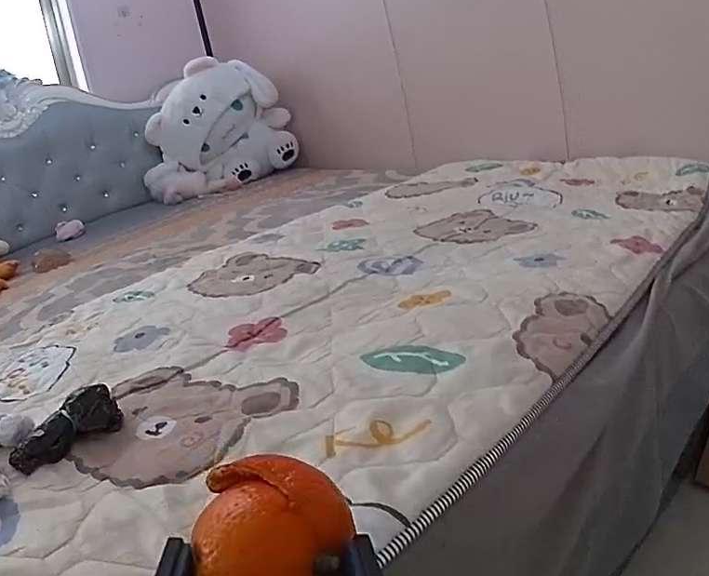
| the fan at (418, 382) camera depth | no fan in view |
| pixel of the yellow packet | not in frame |
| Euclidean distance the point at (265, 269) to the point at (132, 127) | 172.4 cm |
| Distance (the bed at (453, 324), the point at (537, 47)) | 121.9 cm |
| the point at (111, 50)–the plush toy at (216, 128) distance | 72.4 cm |
